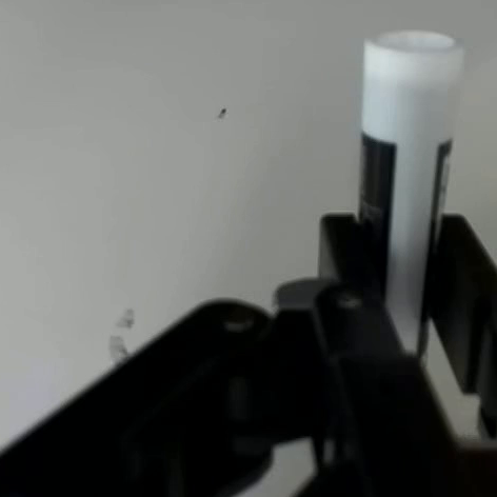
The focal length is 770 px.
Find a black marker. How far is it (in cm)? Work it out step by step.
Position in the image: (410, 86)
Edges: (359, 187), (445, 192)
Apparent size = √((445 - 359)² + (192 - 187)²) = 86 px
Physical size ≈ 1.7 cm
Distance = focal length × physical size / apparent size = 770 × 1.7 / 86 = 15.2 cm
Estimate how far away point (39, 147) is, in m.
0.288
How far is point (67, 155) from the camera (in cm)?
28.6
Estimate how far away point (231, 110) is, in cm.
31.9
